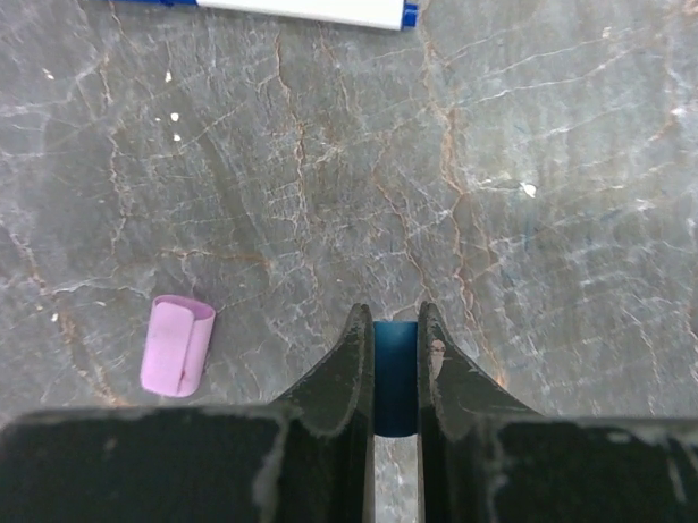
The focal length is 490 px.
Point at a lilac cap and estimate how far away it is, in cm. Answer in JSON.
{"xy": [183, 318], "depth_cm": 18.4}
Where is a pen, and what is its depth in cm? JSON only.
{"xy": [369, 3], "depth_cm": 15.7}
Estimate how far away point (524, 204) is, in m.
0.19
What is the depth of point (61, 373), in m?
0.21
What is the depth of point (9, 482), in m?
0.03
